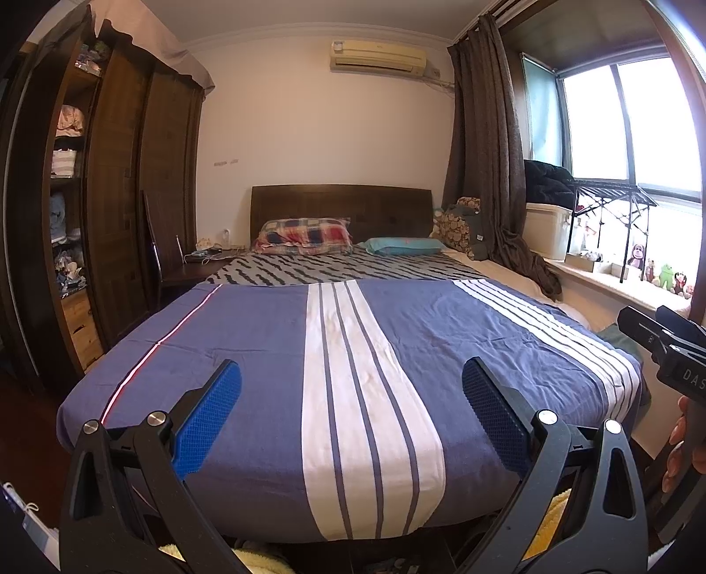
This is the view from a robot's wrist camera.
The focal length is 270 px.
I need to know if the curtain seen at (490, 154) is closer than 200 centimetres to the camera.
yes
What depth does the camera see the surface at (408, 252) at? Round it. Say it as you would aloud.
one hundred eighty centimetres
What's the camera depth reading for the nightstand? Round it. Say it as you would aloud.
one hundred eighty centimetres
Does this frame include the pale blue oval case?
no
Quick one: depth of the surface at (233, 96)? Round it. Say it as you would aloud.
one hundred seventy-six centimetres
